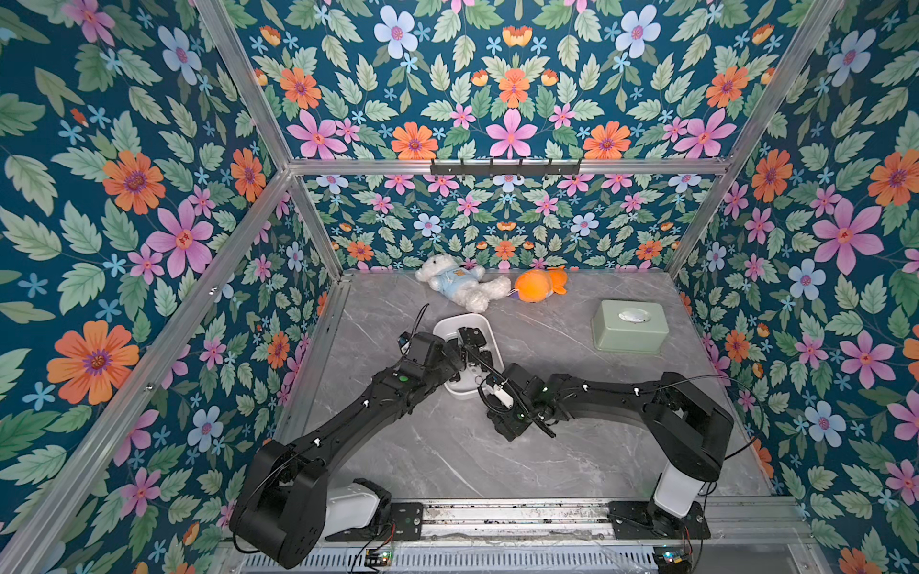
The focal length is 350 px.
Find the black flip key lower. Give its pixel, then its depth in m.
(471, 338), 1.014 m
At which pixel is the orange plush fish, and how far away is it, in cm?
(532, 285), 109.1 cm
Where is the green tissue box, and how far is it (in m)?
(640, 327), 0.971 m
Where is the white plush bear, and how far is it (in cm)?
(467, 288), 105.3 cm
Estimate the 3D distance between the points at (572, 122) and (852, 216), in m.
0.593
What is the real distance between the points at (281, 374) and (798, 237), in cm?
131.2
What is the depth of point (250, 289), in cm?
84.7
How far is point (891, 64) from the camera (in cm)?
59.2
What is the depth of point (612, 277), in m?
1.231
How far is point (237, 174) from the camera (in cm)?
79.2
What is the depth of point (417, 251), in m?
1.195
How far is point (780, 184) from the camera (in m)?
0.812
